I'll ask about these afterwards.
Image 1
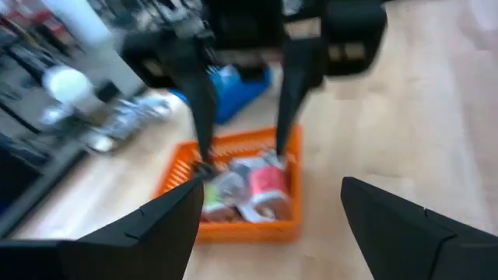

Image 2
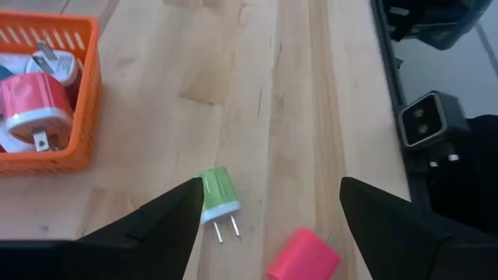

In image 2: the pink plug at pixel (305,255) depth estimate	6.4 inches
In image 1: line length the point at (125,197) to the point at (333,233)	11.5 inches
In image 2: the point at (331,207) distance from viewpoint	8.5 inches
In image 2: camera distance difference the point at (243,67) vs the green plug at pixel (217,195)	3.7 inches
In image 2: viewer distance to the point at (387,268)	3.0 inches
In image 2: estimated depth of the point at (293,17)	12.5 inches
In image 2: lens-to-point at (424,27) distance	23.2 inches
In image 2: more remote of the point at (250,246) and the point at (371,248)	the point at (250,246)
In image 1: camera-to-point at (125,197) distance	14.3 inches
